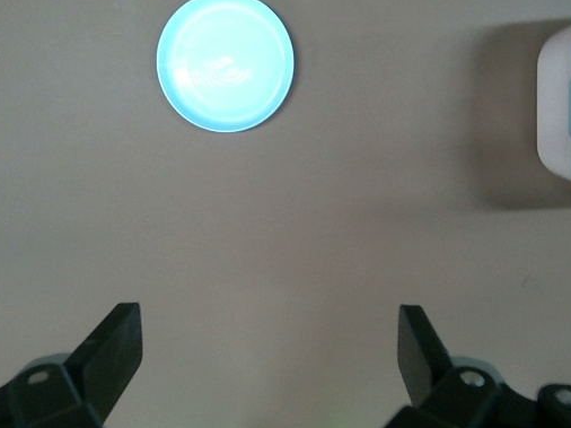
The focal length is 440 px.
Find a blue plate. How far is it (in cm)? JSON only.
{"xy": [223, 45], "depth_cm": 59.3}
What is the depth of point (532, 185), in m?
0.61
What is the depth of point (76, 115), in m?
0.62
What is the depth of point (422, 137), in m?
0.61
